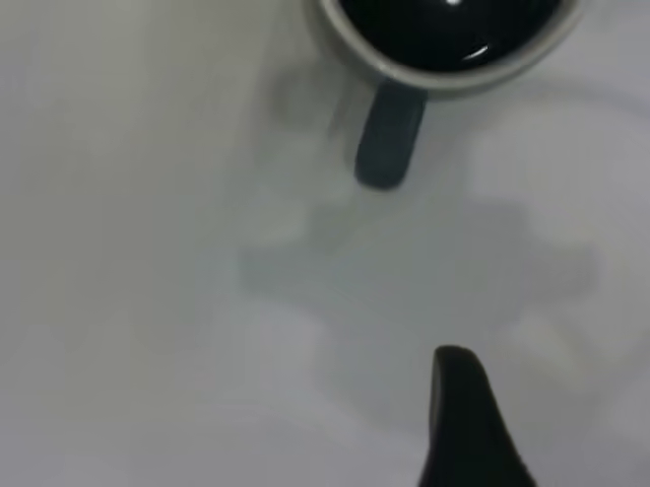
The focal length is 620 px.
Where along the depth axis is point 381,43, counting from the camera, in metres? 0.28 m
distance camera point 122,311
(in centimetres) 33 cm
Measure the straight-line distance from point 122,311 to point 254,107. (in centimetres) 13 cm
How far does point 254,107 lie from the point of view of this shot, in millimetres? 295 mm
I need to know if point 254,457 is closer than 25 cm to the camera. nope
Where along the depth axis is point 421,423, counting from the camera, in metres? 0.10 m
